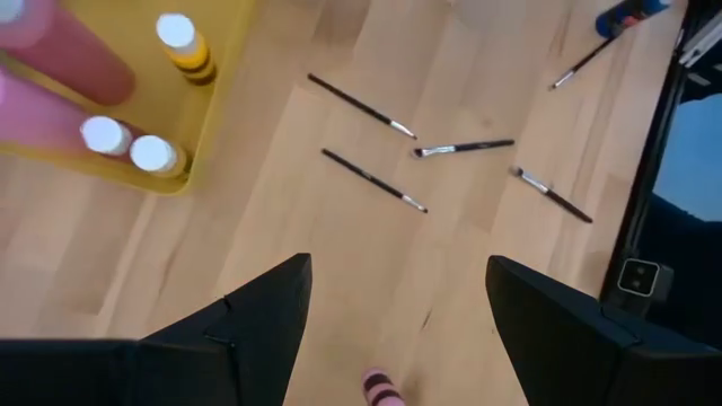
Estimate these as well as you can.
If you reflected this image in a mirror held along its bottom edge, would the reflection show the pink bottle at (46, 38) to the right or left of the small yellow bottle at (184, 41)?
Answer: left
From the camera's view, which way should the gripper move to reach the white cap at (106, 134): right or left?
Answer: left
If this photo were rotated 90 degrees clockwise, would the pink bottle at (46, 38) end up above or below the small yellow bottle at (184, 41)?
Answer: above
In the camera view, is neither 'the gripper is right of the white cap at (106, 134)' nor 'the white cap at (106, 134) is left of the gripper' false?
Answer: yes
